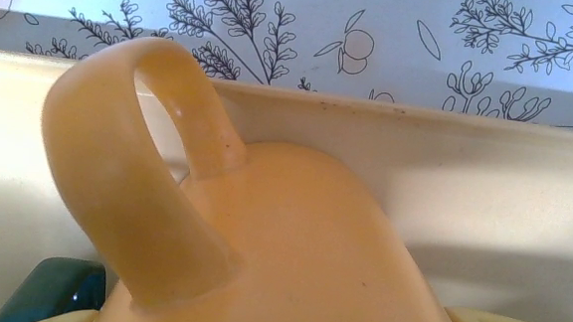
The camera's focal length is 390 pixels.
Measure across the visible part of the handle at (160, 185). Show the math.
Actual span ≈ 4.1 cm
Edges: (91, 56), (215, 287)
Span in the image = √((215 - 91)² + (287 - 56)²) = 262 px
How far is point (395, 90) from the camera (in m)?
0.12
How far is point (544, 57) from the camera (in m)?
0.12
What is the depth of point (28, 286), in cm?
11.0
